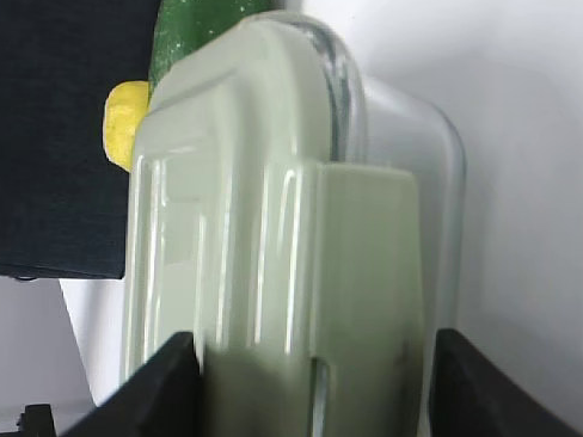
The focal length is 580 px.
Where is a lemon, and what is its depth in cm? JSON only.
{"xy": [122, 119], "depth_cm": 27.5}
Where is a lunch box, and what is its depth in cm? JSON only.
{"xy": [256, 247], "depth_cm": 10.6}
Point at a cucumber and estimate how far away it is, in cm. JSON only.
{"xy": [203, 12], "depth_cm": 21.2}
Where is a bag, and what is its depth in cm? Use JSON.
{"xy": [29, 127], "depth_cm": 33.7}
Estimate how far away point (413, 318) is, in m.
0.106
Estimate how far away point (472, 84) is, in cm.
13.9
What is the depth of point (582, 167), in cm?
11.4
